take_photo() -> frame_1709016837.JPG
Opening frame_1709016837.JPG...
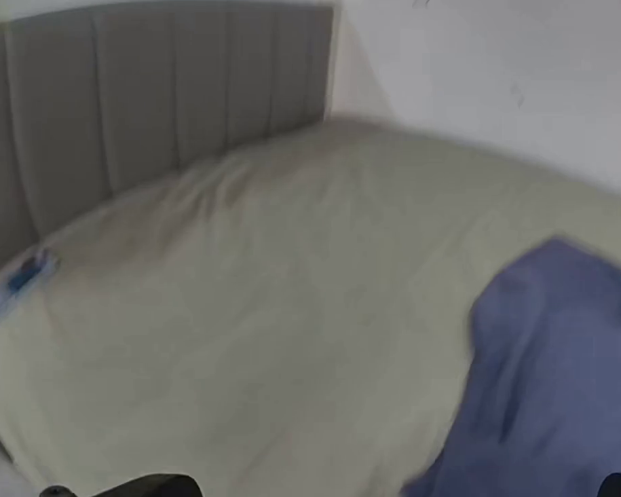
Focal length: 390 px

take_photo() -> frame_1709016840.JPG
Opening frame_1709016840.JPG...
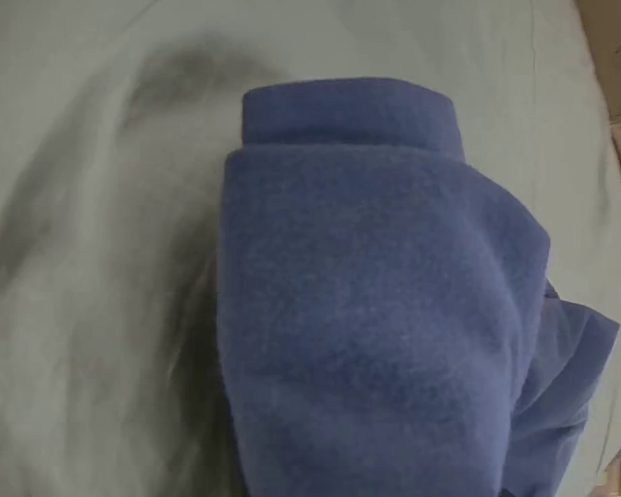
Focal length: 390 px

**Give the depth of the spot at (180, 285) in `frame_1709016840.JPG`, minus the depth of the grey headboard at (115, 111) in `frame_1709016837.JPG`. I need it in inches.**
-20.2 inches

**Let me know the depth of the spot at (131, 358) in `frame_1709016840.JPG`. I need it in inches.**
roughly 3.6 inches

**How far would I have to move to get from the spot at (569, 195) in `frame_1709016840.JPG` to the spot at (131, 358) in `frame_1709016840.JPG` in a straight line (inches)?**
roughly 14.7 inches

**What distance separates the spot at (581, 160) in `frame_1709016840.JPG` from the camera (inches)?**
roughly 14.1 inches

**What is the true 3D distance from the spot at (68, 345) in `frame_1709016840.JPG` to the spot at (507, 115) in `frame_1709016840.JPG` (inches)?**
roughly 10.8 inches

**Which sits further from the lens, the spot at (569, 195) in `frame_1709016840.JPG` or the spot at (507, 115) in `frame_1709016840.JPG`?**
the spot at (569, 195) in `frame_1709016840.JPG`

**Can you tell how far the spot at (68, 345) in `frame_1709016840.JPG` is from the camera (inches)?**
roughly 3.2 inches

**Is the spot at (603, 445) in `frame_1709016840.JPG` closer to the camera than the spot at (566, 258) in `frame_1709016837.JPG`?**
yes

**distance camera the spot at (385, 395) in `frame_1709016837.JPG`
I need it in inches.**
roughly 12.6 inches

